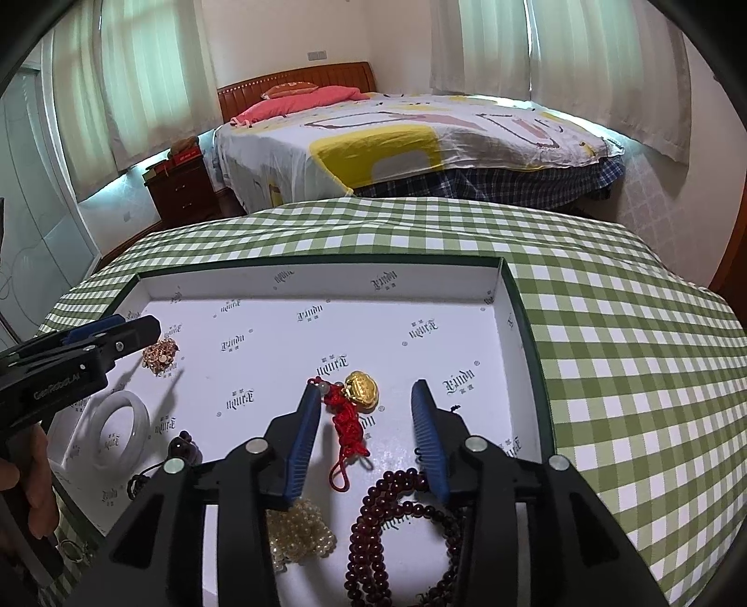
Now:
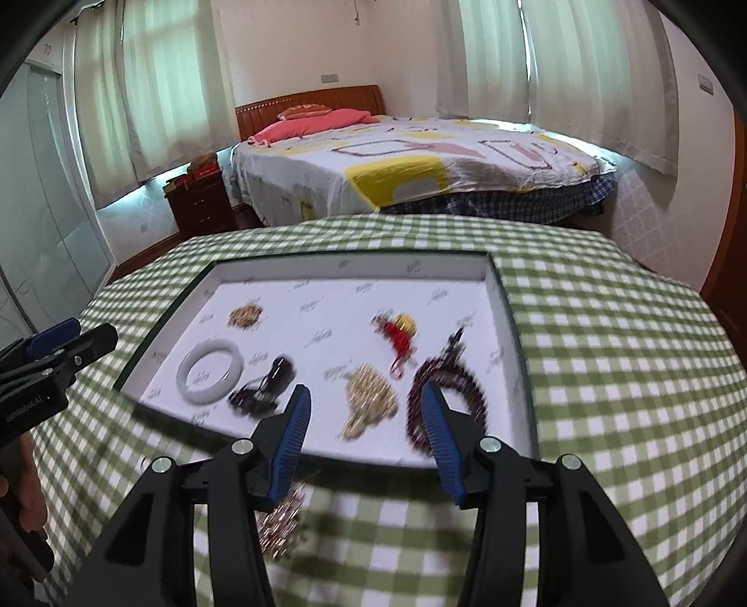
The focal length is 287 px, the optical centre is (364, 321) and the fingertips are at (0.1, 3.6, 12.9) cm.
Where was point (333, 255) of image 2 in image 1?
[269, 263]
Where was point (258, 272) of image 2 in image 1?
[186, 287]
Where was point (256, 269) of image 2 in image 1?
[184, 283]
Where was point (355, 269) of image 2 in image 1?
[300, 284]
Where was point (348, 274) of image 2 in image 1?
[290, 291]
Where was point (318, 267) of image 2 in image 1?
[254, 281]
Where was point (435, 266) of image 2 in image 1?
[417, 280]
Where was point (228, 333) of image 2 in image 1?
[141, 379]
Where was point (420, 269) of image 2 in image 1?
[395, 284]
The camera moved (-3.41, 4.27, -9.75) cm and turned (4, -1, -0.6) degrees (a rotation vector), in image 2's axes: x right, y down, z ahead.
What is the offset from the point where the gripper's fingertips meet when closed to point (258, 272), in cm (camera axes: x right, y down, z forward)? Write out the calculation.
In image 1: (186, 287)
Lens distortion: too large to triangulate
Estimated depth ≈ 32.7 cm
Right of the camera ≈ -12.7 cm
Down from the camera ≈ -5.9 cm
Offset = (right, down, depth) − fingertips = (-12.7, -5.9, 32.7) − (0.1, 3.6, 12.9) = (-12.8, -9.5, 19.8) cm
Between the fingers? no
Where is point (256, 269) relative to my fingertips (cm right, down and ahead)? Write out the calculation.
In image 1: (184, 283)
Lens distortion: too large to triangulate
Estimated depth ≈ 32.6 cm
Right of the camera ≈ -13.0 cm
Down from the camera ≈ -6.2 cm
Offset = (right, down, depth) − fingertips = (-13.0, -6.2, 32.6) − (0.1, 3.6, 12.9) = (-13.1, -9.8, 19.7) cm
Between the fingers? no
